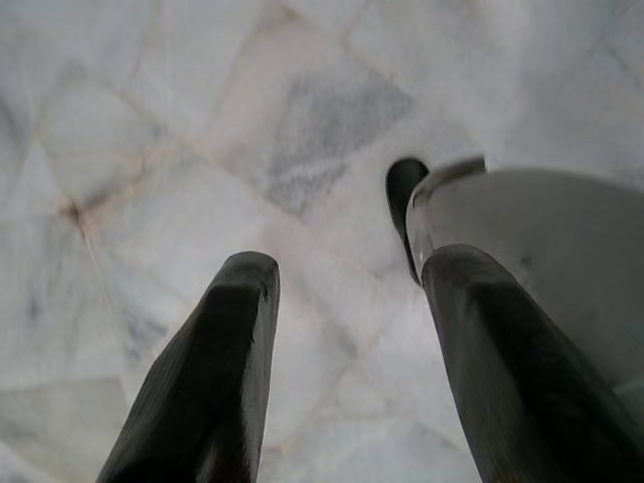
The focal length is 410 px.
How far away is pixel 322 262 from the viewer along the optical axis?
64.3cm

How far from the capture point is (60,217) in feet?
2.279

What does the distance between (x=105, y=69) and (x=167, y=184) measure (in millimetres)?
204

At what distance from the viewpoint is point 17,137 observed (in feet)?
2.241

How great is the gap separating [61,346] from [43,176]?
0.313 meters

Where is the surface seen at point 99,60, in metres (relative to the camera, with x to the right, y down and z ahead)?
(-0.358, -0.285, 0.640)

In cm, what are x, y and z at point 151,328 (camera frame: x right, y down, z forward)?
(-30.5, 15.3, 71.1)

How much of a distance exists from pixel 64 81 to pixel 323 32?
426 mm

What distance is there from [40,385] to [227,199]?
0.546 metres

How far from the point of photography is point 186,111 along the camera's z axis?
63.0 centimetres

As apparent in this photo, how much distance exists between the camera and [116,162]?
661 mm

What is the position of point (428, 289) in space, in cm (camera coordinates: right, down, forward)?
(2.6, 1.2, 10.4)

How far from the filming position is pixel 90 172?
67.2cm

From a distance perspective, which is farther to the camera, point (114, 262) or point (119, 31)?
point (114, 262)

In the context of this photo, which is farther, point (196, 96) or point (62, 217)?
point (62, 217)

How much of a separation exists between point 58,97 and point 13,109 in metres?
0.089

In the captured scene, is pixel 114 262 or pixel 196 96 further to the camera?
pixel 114 262

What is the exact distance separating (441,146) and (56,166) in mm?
624

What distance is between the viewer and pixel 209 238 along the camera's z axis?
0.662 metres

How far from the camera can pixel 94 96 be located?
650 millimetres

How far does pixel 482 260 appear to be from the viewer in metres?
0.087
